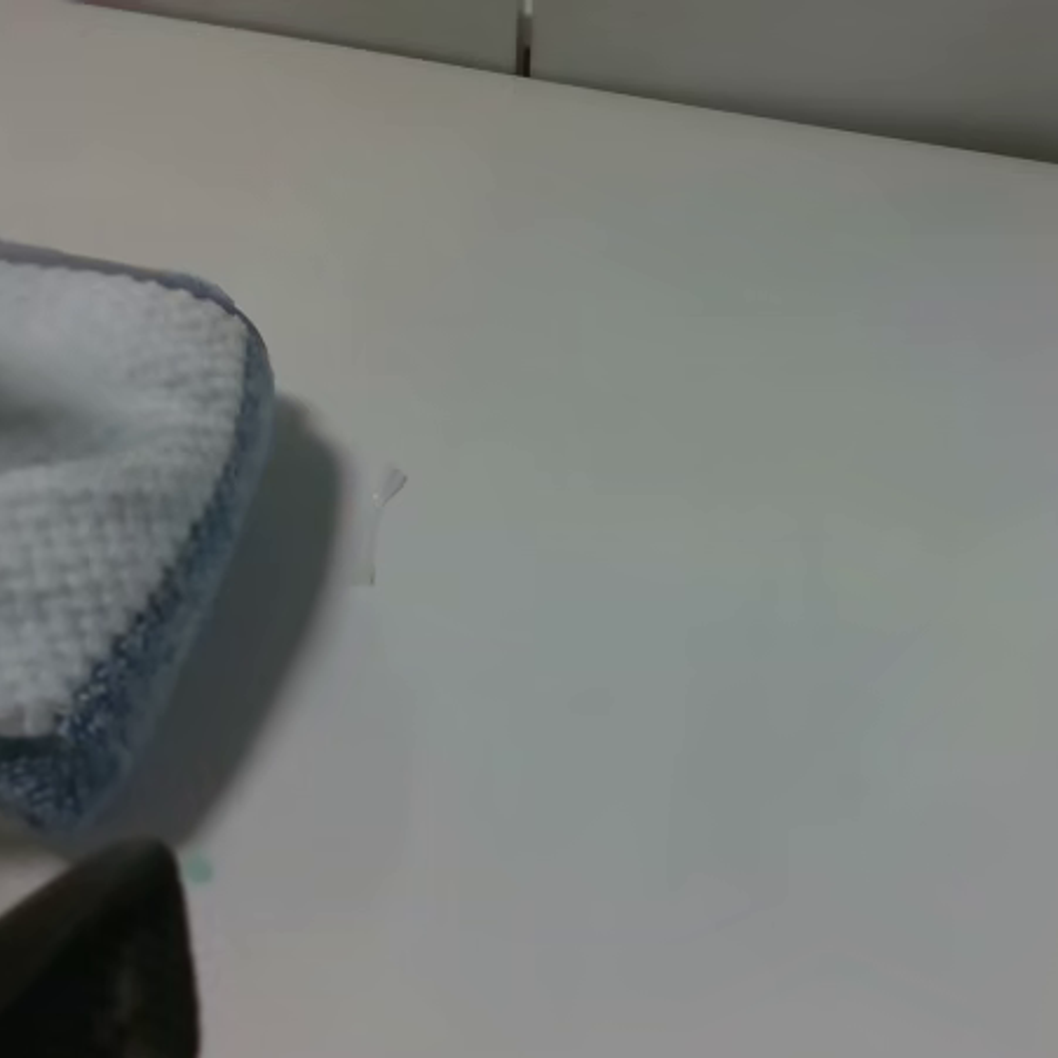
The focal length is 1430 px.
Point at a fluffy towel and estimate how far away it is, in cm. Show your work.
Pixel: (104, 392)
Edge pixels: (103, 263), (103, 801)
Span in pixels = 801 - 263 = 538 px
Actual span ≈ 16.3 cm
Depth = focal length × actual span / span in pixels = 1430 × 16.3 / 538 = 43.3 cm
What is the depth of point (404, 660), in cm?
44.5
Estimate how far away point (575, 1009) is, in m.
0.38
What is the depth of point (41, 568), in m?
0.37
